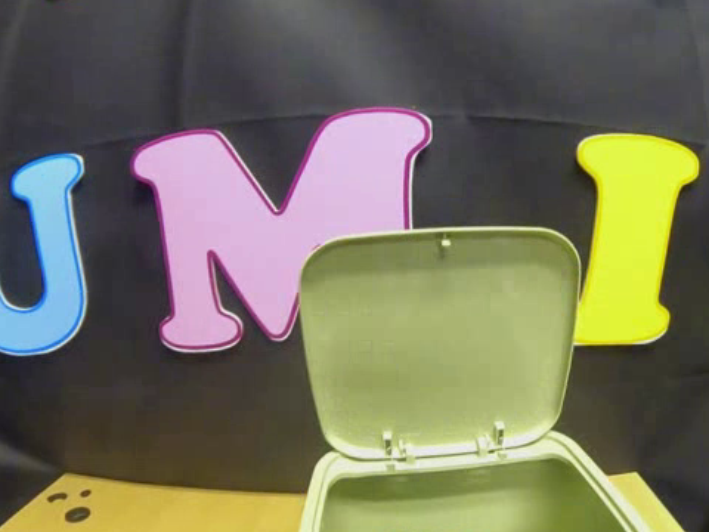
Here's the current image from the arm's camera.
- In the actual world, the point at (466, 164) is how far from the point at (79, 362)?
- approximately 0.614 meters
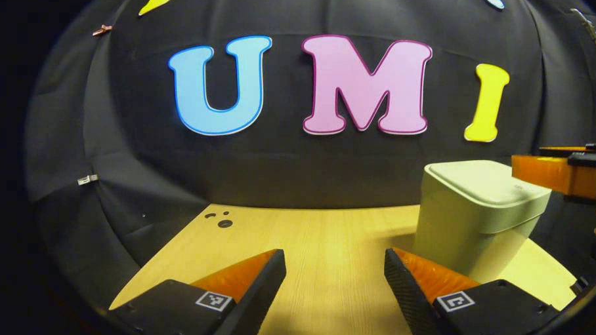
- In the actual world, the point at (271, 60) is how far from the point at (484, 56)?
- approximately 0.691 meters
